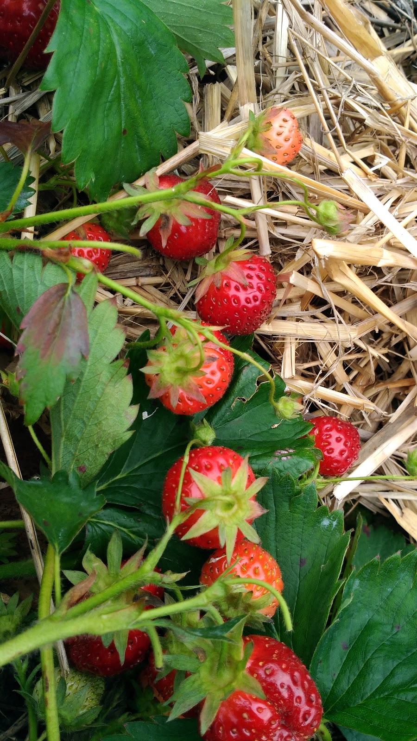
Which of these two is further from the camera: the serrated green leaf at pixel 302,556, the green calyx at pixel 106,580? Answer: The serrated green leaf
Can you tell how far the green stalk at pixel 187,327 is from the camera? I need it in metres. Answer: About 0.23 metres
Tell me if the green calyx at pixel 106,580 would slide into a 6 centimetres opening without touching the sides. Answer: Yes
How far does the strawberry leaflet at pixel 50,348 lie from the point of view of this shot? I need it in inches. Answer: About 9 inches
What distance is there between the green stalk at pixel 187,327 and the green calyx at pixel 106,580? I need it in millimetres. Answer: About 81 millimetres
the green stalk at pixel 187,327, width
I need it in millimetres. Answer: About 3 millimetres
